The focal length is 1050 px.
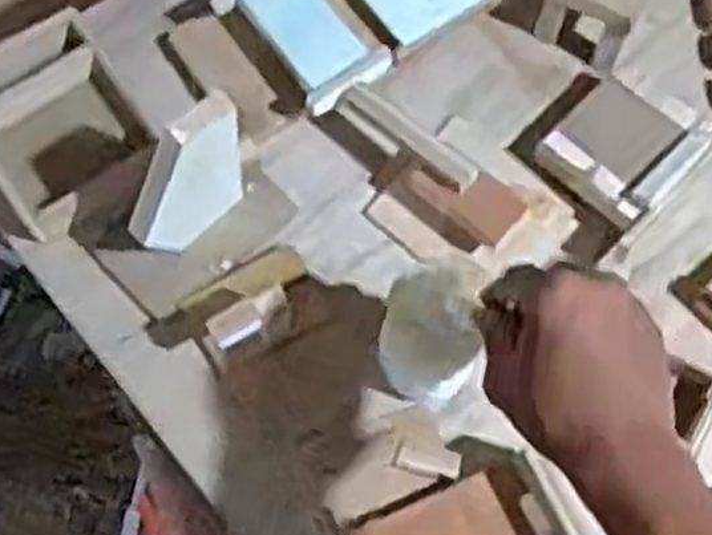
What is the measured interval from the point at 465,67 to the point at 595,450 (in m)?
0.429

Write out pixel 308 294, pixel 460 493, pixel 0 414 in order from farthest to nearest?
pixel 0 414 > pixel 308 294 > pixel 460 493

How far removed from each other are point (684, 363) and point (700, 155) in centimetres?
14.6

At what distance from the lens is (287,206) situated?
2.500 feet

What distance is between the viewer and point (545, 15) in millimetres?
791

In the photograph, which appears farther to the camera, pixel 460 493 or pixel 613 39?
pixel 613 39

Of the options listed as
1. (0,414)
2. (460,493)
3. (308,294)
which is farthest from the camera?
(0,414)

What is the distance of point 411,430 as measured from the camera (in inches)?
27.51

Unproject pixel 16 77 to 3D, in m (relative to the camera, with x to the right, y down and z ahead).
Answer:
(-0.250, -0.140, 0.781)

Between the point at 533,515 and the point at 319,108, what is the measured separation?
1.035 feet

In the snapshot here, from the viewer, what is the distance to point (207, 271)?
741mm

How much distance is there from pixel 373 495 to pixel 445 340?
119 mm

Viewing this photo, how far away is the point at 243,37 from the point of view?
820 mm

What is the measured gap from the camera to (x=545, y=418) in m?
0.497

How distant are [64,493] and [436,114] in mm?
884

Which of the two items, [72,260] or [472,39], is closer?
[72,260]

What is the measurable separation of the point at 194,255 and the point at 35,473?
0.827 meters

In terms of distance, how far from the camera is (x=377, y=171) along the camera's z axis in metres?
0.778

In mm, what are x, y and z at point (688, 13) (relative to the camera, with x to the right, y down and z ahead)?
(263, -201, 832)

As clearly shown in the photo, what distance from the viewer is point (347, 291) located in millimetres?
748

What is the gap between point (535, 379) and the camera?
0.504 meters

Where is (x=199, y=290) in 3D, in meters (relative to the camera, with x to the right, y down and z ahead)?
(-0.108, 0.016, 0.732)

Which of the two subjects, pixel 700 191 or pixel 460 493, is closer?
pixel 460 493
